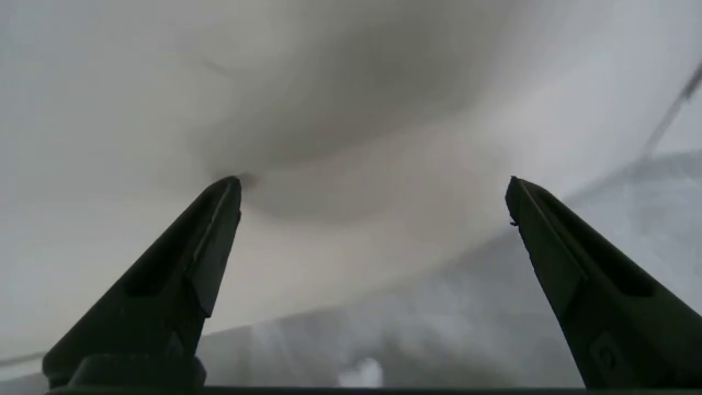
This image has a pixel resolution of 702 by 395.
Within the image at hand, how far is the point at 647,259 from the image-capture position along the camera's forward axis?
511mm

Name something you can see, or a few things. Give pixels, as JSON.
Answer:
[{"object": "door panel", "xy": [362, 99]}]

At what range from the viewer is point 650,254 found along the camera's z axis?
508 mm
